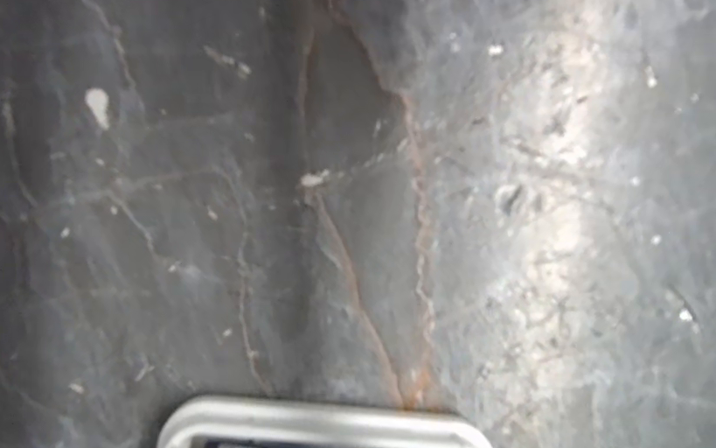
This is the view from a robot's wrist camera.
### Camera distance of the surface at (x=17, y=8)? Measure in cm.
8.6 cm, roughly.

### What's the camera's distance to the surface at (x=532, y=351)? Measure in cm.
About 9.9 cm from the camera.

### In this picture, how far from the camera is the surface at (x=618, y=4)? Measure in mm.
98 mm.

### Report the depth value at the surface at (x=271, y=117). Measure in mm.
It's about 92 mm away.

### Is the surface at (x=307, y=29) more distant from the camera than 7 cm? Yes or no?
yes

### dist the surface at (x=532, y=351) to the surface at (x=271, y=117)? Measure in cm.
Around 5.6 cm.

